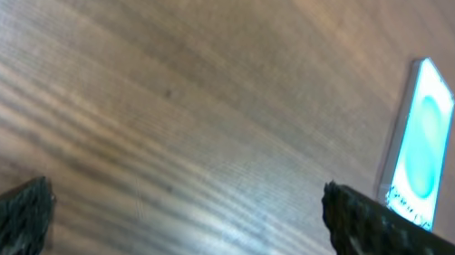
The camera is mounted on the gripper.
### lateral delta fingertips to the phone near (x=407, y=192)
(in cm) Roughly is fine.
Should be 16cm to the right.

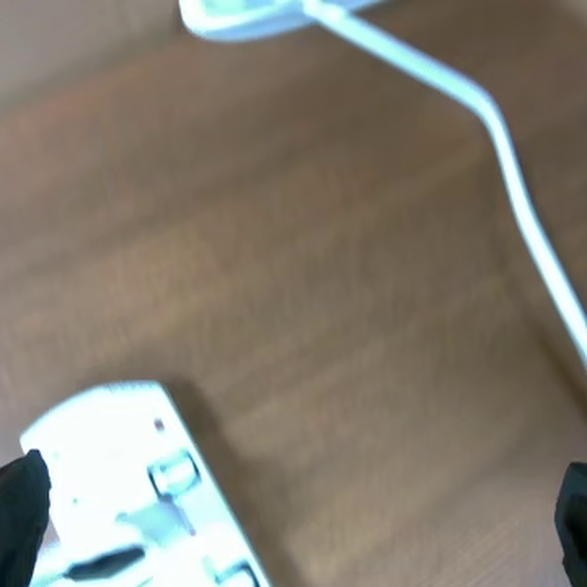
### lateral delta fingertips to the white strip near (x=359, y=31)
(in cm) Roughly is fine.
Should be 3cm to the right.

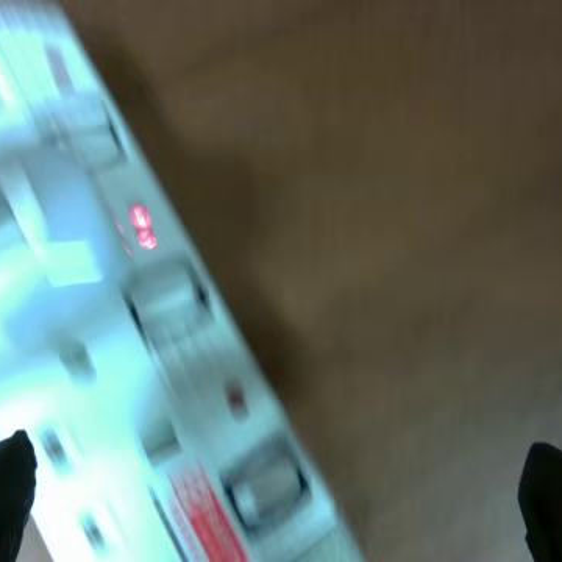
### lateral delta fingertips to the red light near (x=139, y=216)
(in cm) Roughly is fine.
Should be 4cm to the left.

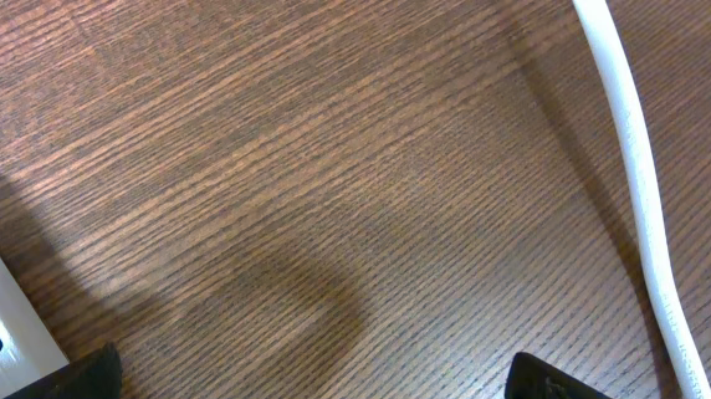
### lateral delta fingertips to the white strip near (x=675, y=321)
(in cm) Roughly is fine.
Should be 13cm to the right.

